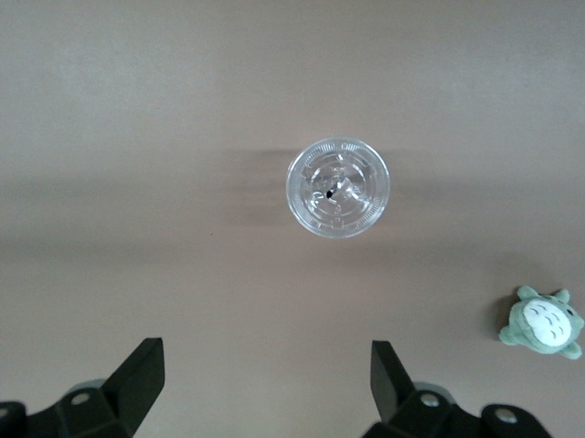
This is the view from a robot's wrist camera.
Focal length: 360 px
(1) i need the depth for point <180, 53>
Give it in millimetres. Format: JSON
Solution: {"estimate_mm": 434}
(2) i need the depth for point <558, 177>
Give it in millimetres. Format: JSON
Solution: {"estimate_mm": 485}
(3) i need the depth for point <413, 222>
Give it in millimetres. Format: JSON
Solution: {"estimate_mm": 499}
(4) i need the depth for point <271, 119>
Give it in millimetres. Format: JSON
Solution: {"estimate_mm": 457}
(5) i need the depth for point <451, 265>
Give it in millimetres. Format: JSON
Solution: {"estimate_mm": 518}
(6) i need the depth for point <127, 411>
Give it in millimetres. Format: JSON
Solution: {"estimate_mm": 117}
